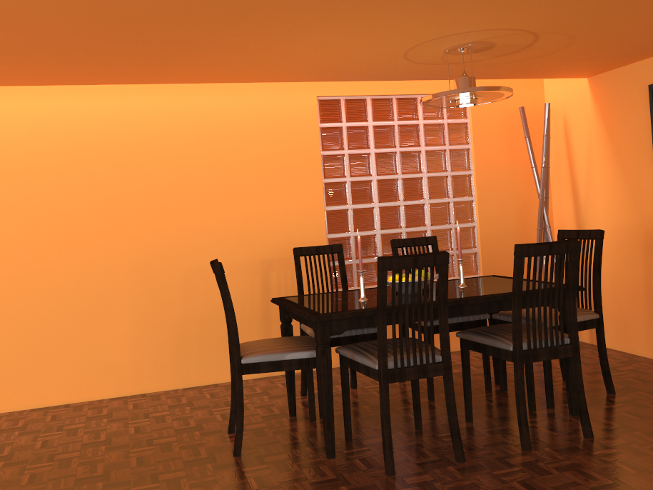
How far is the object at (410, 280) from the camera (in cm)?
295.7
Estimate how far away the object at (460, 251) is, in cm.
303.1
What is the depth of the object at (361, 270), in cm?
281.1
